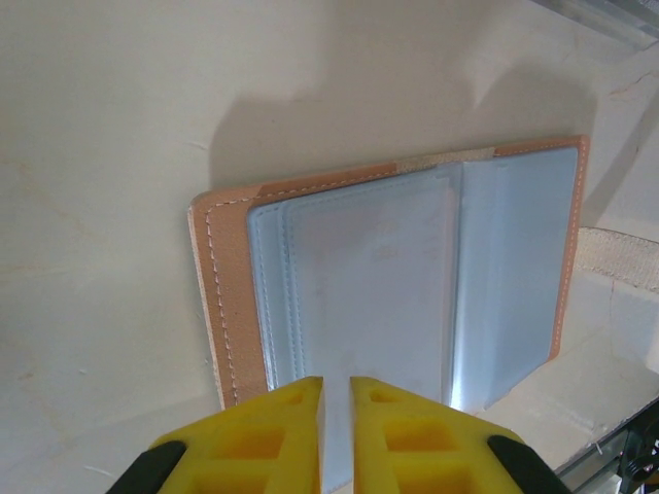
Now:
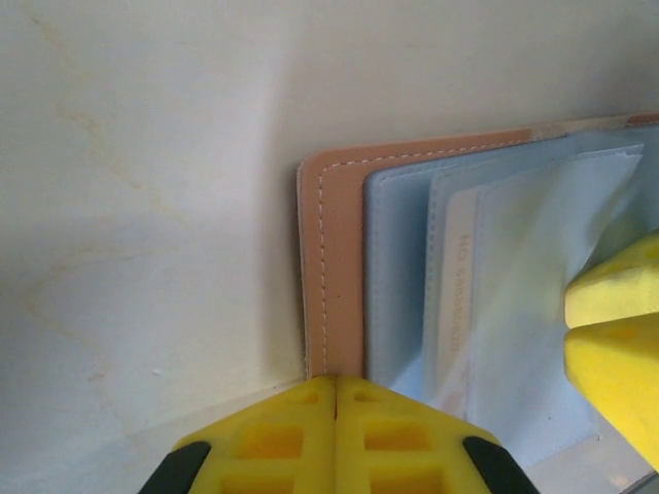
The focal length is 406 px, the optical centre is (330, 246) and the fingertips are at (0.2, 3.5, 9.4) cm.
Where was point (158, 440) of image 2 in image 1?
[84, 433]
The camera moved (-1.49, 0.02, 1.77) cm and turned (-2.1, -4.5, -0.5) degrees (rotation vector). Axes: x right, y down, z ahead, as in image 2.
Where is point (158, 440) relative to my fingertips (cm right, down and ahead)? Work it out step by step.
In image 1: (84, 433)
Lens distortion: small
Corrected for the turn = (84, 433) rotated by (2.1, 4.5, 0.5) degrees = (128, 406)
Parallax in y = 406 - 440 = -34 px
Pixels from centre = 406 - 246 = 160 px
Depth = (focal length * move down - pixels from centre * move ahead) / parallax = (406 * 0.02 - 160 * 1.77) / (-34) = (8.12 - 283.2) / (-34) = -275.08 / (-34) = 8.1 cm
Right of the camera = (x - centre x) * depth / focal length = (158 - 330) * 8.1 / 406 = -3.4 cm
Down from the camera = (y - centre y) * depth / focal length = (440 - 246) * 8.1 / 406 = 3.9 cm
From the fingertips = (right, down, depth) - fingertips = (-3.4, 3.9, 8.1) - (0.2, 3.5, 9.4) = (-3.6, 0.4, -1.3) cm
Would closing now pinch that exact spot? maybe
